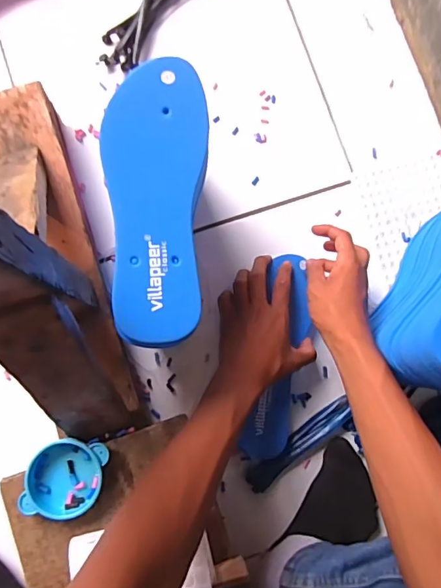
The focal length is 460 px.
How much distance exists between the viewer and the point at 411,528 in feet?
1.103

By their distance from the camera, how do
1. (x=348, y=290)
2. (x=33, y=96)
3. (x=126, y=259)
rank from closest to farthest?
(x=126, y=259), (x=348, y=290), (x=33, y=96)

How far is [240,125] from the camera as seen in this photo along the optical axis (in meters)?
0.610

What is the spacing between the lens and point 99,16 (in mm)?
605

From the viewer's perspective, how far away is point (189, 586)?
1.421 ft

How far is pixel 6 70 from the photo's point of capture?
596 mm

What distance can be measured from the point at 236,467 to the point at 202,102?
16.32 inches

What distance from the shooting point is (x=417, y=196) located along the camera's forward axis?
62.0 centimetres

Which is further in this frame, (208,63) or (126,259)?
(208,63)

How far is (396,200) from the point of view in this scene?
61.6 cm

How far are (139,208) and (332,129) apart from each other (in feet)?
1.182

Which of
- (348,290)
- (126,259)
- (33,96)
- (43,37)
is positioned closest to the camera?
(126,259)

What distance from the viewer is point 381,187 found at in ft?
2.023

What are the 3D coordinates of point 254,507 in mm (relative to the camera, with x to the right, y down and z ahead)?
(40, 252, 552)

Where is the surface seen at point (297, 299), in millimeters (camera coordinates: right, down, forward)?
(93, 7, 558)

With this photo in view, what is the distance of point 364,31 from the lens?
2.079 ft

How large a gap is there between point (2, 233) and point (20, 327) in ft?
0.379

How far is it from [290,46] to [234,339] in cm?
41.9

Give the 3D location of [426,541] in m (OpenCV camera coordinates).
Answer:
(0.142, 0.171, 0.326)

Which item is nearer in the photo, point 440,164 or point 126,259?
point 126,259

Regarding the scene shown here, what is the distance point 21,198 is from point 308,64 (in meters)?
0.433

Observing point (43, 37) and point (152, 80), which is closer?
point (152, 80)

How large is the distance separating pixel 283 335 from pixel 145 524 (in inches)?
9.92
